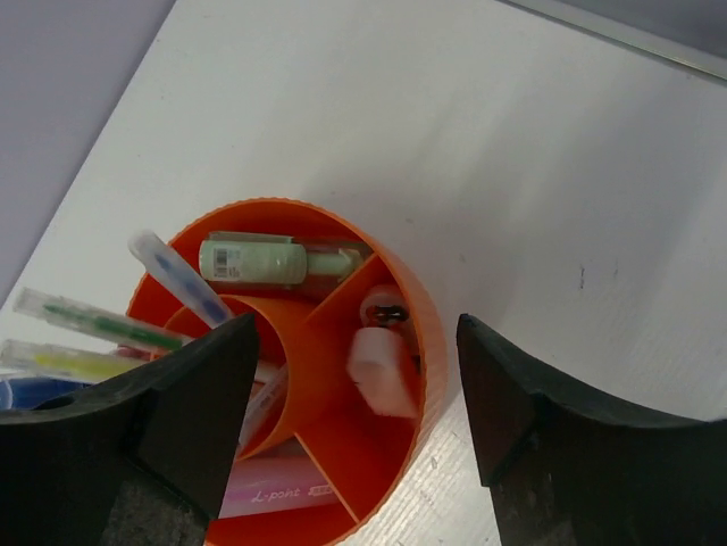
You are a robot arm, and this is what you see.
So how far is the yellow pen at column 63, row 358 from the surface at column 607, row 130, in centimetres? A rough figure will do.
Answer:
27 centimetres
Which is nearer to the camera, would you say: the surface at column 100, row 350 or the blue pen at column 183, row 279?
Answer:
the blue pen at column 183, row 279
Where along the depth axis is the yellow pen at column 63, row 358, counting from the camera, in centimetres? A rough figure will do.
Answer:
14 centimetres
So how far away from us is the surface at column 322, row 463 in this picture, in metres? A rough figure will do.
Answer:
0.17 metres
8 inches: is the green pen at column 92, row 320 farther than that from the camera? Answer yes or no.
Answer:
no
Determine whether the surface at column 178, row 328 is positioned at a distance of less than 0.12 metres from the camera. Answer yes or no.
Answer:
no
